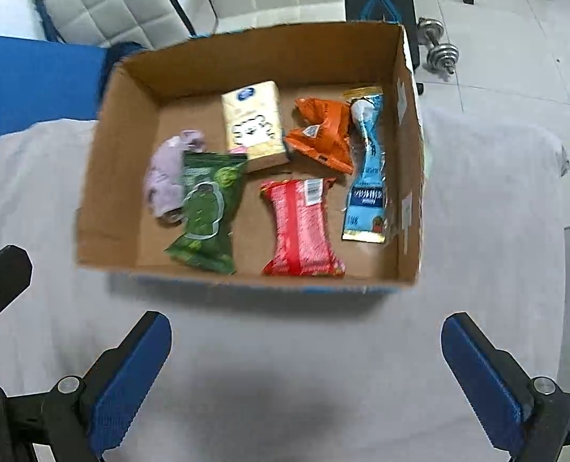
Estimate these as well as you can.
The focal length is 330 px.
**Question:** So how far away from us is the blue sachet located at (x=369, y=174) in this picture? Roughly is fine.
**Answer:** 322 millimetres

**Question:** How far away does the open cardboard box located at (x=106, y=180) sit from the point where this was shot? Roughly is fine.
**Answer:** 343 millimetres

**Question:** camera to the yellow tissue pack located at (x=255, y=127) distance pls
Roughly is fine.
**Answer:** 341 millimetres

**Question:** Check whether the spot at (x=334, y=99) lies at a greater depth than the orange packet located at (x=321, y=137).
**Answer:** yes

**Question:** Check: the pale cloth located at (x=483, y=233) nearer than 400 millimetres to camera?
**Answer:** yes

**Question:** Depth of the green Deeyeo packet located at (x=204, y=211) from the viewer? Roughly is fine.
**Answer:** 335 millimetres

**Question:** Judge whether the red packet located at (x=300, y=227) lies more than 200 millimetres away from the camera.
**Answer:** yes

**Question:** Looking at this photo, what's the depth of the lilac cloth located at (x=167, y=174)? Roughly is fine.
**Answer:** 358 millimetres

